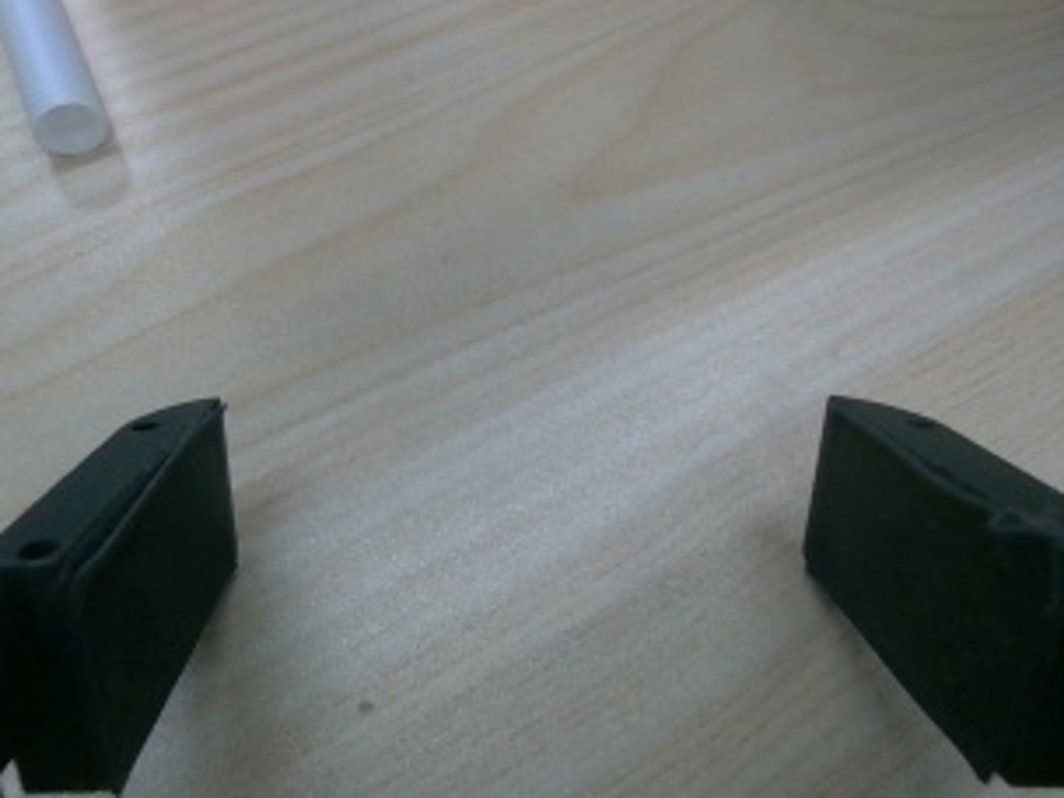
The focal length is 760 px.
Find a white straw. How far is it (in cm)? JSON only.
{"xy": [61, 103], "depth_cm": 12.9}
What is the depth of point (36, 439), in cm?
11.0
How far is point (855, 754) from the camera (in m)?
0.09
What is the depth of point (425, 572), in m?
0.10
